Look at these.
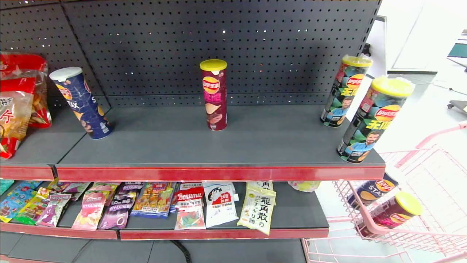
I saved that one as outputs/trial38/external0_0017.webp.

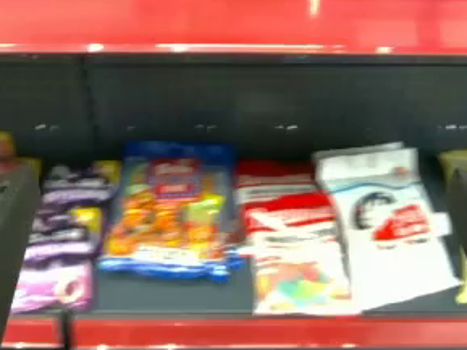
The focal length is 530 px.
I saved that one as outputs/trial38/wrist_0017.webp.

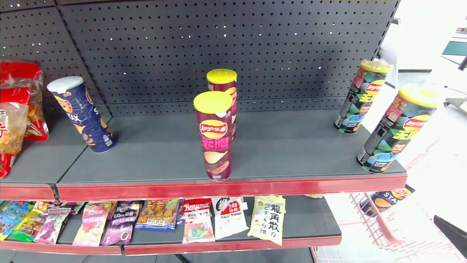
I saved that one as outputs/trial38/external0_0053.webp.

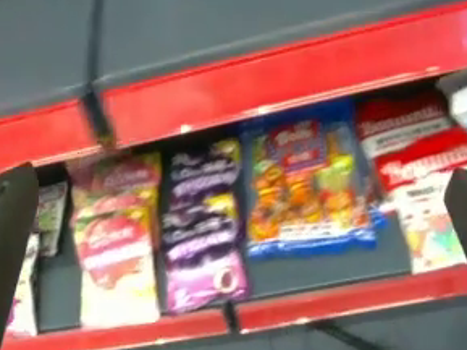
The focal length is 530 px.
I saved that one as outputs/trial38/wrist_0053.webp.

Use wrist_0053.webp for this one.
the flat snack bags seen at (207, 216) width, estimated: 114 mm
